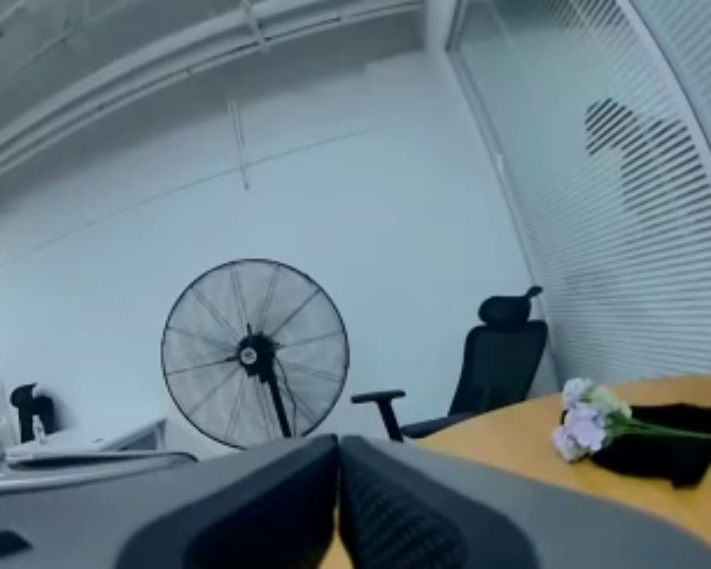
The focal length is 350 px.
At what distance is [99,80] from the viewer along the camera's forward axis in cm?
154.6

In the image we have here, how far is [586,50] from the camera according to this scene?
79.1cm

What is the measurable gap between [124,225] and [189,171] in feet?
1.88

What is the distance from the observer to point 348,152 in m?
1.96

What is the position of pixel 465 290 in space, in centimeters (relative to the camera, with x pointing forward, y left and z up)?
(181.5, -58.3, -3.4)

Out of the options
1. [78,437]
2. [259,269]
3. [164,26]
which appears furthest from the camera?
[164,26]

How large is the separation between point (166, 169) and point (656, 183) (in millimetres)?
2452

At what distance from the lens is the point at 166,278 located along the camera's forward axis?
1.96m

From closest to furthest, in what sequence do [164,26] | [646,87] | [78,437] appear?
1. [646,87]
2. [78,437]
3. [164,26]

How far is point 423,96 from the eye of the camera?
1960 millimetres

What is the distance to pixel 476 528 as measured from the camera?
0.189 feet

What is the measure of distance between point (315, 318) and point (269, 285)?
23.0cm

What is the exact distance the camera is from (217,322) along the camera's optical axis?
136.5 centimetres

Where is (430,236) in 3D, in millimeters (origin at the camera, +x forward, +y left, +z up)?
(1860, -407, 258)

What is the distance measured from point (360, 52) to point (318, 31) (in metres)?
0.39

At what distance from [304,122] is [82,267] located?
179.2 cm

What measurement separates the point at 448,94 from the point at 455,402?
174.6cm

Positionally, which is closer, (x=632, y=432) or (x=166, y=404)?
(x=632, y=432)

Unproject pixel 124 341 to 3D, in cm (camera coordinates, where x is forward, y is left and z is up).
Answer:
(194.2, 144.6, -37.8)

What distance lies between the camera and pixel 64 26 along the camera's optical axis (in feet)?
5.17

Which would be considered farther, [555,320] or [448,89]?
[448,89]

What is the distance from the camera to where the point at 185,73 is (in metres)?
1.72

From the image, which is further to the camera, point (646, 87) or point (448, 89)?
point (448, 89)
